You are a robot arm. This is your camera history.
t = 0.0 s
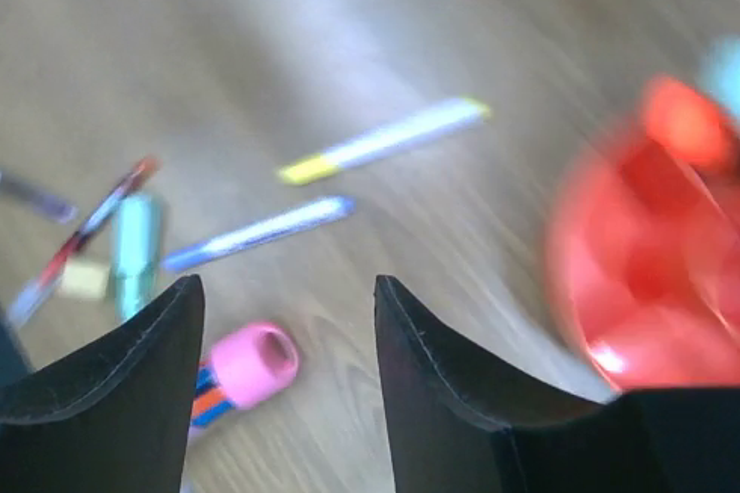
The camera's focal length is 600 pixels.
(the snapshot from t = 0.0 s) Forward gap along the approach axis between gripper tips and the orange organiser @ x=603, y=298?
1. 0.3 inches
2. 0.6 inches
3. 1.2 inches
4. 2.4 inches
4.
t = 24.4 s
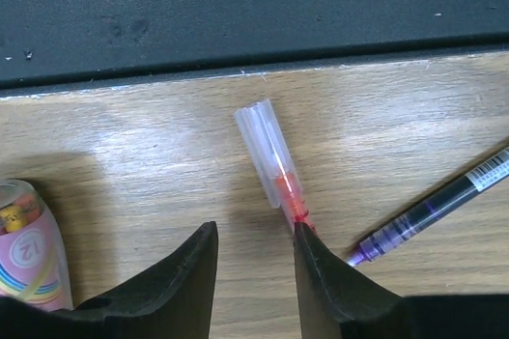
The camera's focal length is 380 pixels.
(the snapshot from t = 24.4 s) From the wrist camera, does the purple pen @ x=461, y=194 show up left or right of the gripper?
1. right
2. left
1.
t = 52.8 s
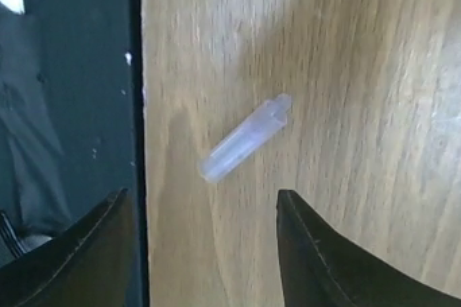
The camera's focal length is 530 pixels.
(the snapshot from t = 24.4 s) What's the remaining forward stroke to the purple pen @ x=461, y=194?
0.4 inches
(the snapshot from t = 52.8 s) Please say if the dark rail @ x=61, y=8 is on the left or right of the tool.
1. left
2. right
1.
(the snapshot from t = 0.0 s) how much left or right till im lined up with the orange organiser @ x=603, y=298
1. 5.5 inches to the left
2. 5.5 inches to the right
2.
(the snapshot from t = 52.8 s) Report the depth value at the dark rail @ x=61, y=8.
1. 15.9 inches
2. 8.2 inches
2.
